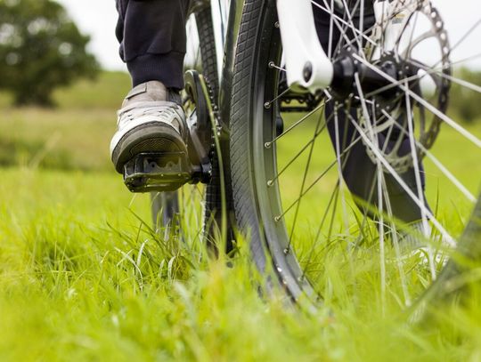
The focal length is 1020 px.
- The wheel spoke seen at <402, 182> — depth? (Unit: m)
- ~1.18 m
- How far is the dark trouser leg seen at <359, 155> from me, looking through this camera? (Unit: m)
- ~1.59 m
- Is the camera more than 2.6 m away from the shoe sole seen at <147, 143>?
- No
